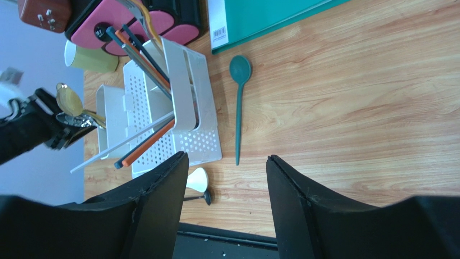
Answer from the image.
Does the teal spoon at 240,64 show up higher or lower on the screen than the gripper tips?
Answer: higher
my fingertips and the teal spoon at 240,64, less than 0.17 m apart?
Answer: no
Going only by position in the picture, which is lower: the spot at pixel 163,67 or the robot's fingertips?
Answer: the robot's fingertips
